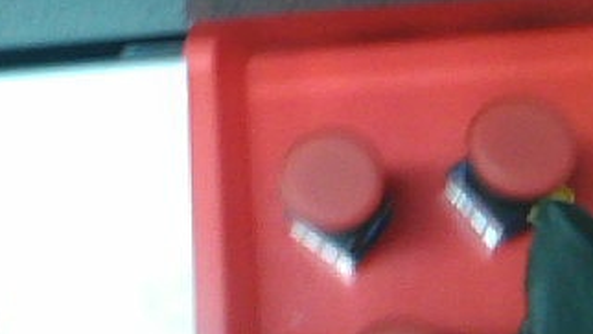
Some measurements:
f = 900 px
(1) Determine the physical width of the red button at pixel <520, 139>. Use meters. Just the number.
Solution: 0.036
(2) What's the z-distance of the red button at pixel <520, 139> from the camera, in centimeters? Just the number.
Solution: 32.2
